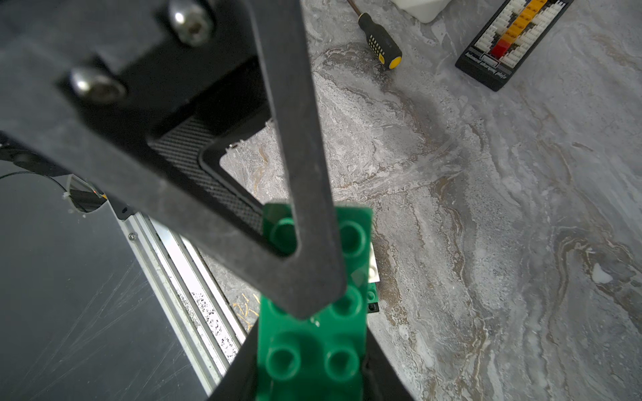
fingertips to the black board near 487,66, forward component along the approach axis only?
27.9cm more.
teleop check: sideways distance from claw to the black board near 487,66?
About 23.2cm to the right, I think.
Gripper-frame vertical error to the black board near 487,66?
Estimate: 9.9cm up.
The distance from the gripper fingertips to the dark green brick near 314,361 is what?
It's 3.1cm.
